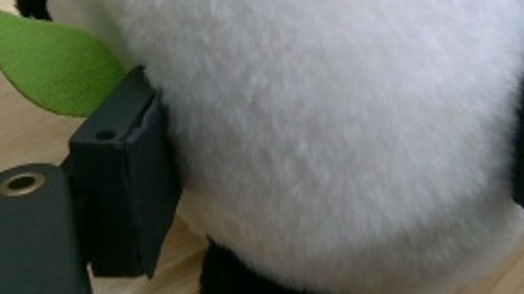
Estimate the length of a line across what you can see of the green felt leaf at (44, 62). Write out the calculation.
Actual size ~ 1.3 cm
Edges: (32, 100), (56, 25)
Apparent size = sqrt((56 - 32)**2 + (100 - 25)**2) = 79 px
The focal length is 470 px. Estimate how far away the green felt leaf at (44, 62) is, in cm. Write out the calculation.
Distance from the camera = focal length * actual size / apparent size = 470 * 1.3 / 79 = 7.7 cm
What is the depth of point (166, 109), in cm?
7.7
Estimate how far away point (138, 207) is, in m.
0.067
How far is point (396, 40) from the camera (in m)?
0.085
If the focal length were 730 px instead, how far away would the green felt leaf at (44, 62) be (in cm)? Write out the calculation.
Distance from the camera = focal length * actual size / apparent size = 730 * 1.3 / 79 = 12.0 cm
